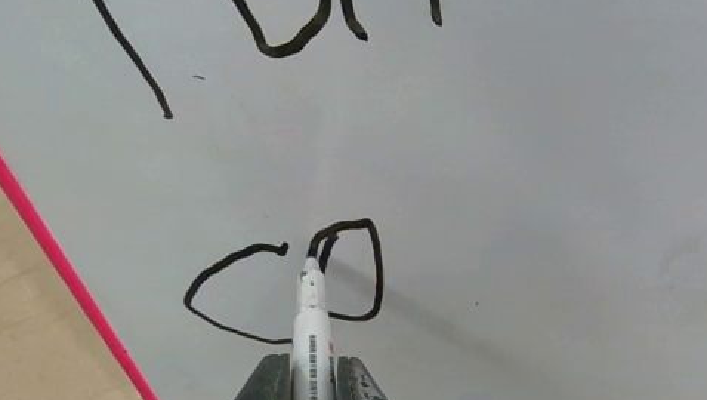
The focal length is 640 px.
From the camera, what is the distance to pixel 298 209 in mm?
188

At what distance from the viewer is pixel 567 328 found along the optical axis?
21.5 cm

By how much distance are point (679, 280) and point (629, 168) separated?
50 millimetres

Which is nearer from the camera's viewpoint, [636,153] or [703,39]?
[703,39]

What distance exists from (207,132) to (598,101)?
0.323 feet

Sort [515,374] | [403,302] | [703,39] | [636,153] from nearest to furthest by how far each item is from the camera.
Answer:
[703,39] < [636,153] < [403,302] < [515,374]

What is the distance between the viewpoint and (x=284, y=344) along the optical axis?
230 mm

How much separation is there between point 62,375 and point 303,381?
242 mm

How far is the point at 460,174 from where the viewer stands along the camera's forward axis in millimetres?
176

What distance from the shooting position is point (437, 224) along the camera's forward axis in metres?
0.189

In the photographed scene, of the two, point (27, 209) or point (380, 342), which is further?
point (380, 342)

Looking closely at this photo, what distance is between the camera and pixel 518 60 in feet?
0.508

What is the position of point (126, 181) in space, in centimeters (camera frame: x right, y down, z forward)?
(-6.5, -0.5, 18.3)

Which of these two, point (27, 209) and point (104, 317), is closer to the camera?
point (27, 209)

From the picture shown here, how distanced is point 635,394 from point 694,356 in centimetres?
2.6

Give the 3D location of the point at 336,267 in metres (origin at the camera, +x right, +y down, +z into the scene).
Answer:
(-0.006, 0.022, 0.203)

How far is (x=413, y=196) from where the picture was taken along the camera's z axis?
18.2 cm

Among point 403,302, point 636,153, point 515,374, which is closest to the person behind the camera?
point 636,153

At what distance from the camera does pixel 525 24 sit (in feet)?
0.489

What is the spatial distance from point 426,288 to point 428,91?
0.235 ft

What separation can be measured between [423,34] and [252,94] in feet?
0.145

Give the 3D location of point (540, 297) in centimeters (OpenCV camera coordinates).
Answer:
(6.0, 3.1, 20.7)

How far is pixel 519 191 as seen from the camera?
180mm
